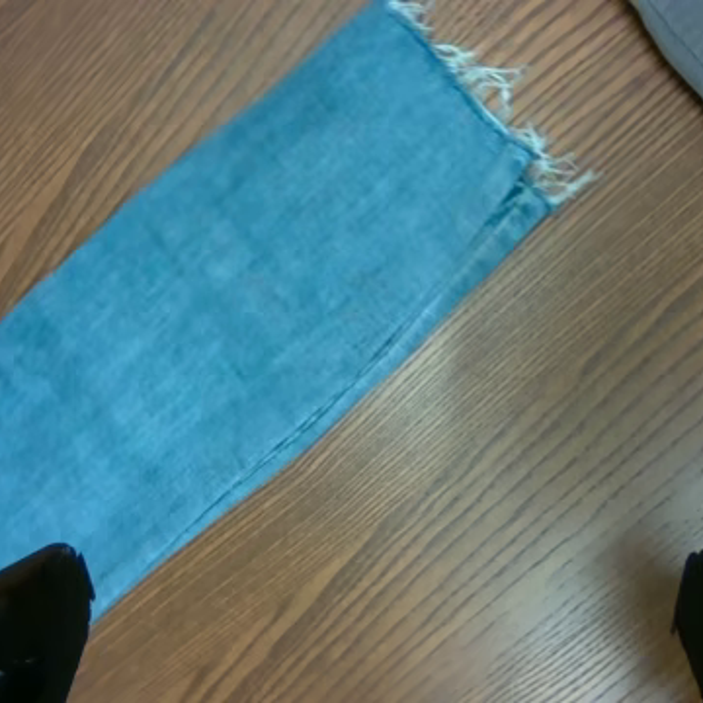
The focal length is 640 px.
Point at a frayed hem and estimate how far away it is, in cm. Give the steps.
Position in the image: (559, 178)
Opposite edges: (475, 102), (516, 69)
Apparent span = √((516 − 475)² + (102 − 69)²) = 53 px
Real span ≈ 2.7 cm
Distance from the camera = focal length × real span ÷ apparent span = 640 × 2.7 ÷ 53 = 32.6 cm
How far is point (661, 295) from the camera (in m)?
0.331
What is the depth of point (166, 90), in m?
0.363
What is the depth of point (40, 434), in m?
0.401
